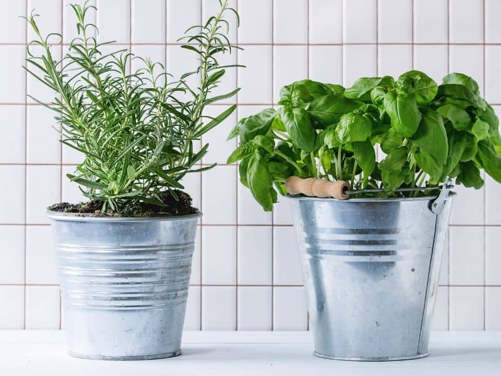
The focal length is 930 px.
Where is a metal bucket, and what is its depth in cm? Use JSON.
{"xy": [371, 272], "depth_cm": 82.8}
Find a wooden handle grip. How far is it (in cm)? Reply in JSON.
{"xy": [317, 187], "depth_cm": 82.5}
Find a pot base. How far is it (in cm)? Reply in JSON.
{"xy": [128, 358], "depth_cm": 84.7}
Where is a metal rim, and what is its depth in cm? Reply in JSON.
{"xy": [367, 199], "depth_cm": 81.8}
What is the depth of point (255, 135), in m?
0.857
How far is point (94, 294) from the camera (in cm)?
83.7
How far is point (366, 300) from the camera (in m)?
0.832
